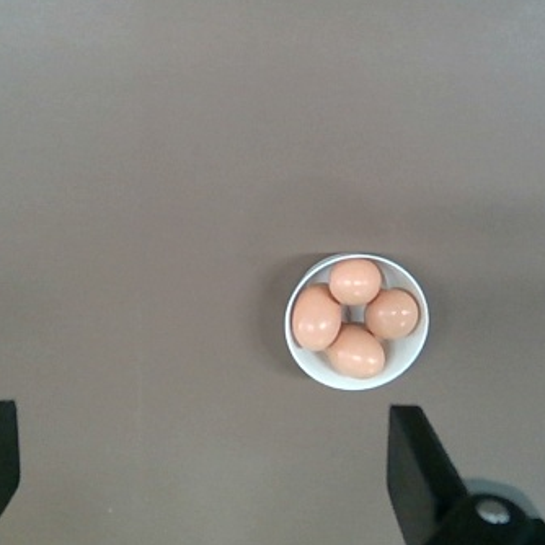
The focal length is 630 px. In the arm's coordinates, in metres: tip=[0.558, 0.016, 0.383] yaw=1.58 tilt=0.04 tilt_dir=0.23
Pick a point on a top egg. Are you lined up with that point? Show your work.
Top egg: pixel (353, 276)
Where the gripper would land: (229, 187)
Error right in the image ≈ 0.099 m
Error up in the image ≈ -0.065 m
Image right, in the arm's axes = (cos(yaw), sin(yaw)) = (cos(1.58), sin(1.58)) = (-0.009, 1.000)
Image up, in the arm's axes = (-sin(yaw), cos(yaw)) = (-1.000, -0.009)
Move = error right * image right + error up * image up = 0.099 * (-0.009, 1.000) + (-0.065) * (-1.000, -0.009) = (0.064, 0.100) m
Goal = tip + move = (0.558, 0.016) + (0.064, 0.100) = (0.622, 0.116) m
Length of the move = sqrt(0.064^2 + 0.100^2) = 0.119 m
Lined up (within 0.02 m)? 0.119 >= 0.02, so no
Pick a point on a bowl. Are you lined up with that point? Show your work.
Bowl: pixel (400, 353)
Where the gripper would land: (229, 187)
Error right in the image ≈ 0.146 m
Error up in the image ≈ -0.141 m
Image right, in the arm's axes = (cos(yaw), sin(yaw)) = (cos(1.58), sin(1.58)) = (-0.009, 1.000)
Image up, in the arm's axes = (-sin(yaw), cos(yaw)) = (-1.000, -0.009)
Move = error right * image right + error up * image up = 0.146 * (-0.009, 1.000) + (-0.141) * (-1.000, -0.009) = (0.140, 0.147) m
Goal = tip + move = (0.558, 0.016) + (0.140, 0.147) = (0.698, 0.163) m
Length of the move = sqrt(0.140^2 + 0.147^2) = 0.203 m
Lined up (within 0.02 m)? 0.203 >= 0.02, so no
